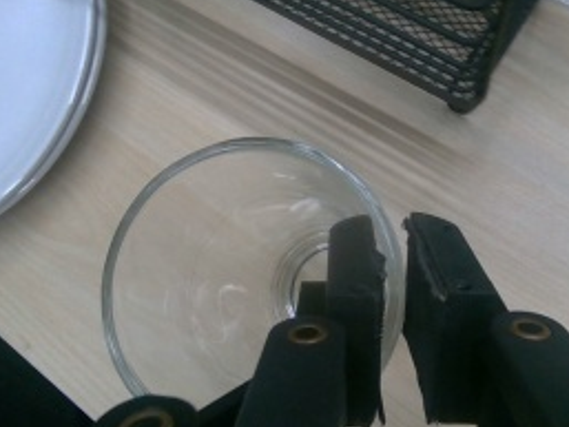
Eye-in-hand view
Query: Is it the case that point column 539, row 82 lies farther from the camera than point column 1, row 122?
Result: no
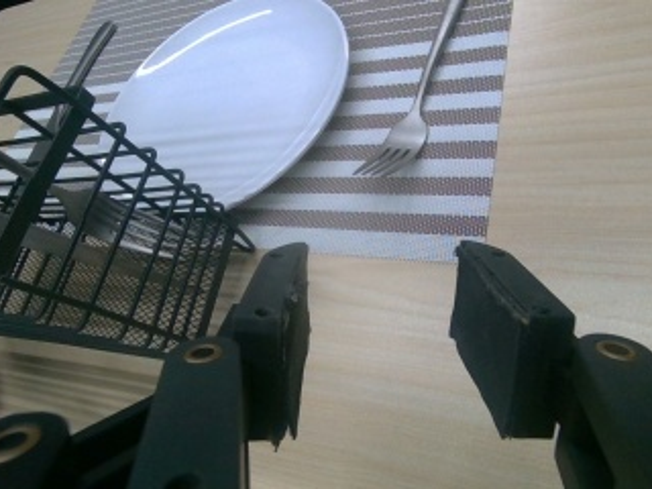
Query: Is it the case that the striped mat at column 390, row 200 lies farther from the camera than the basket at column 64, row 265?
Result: yes
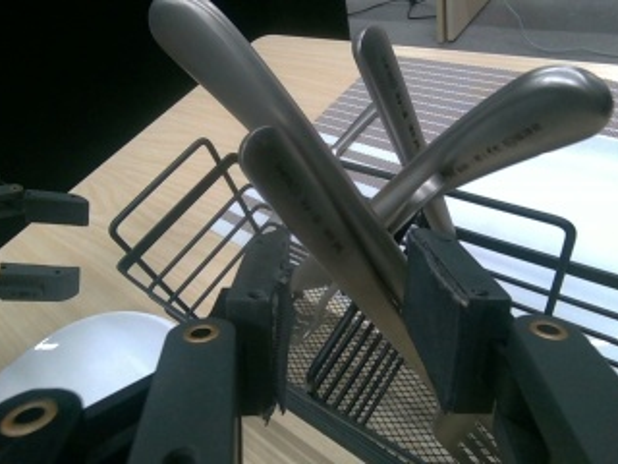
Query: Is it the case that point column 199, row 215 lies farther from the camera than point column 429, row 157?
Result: yes
